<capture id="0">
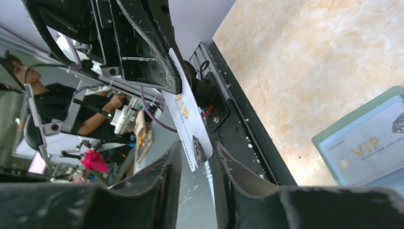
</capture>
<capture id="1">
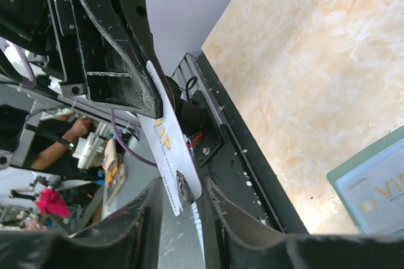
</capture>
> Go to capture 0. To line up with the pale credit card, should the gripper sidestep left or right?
Right
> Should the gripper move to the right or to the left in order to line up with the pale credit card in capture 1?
Right
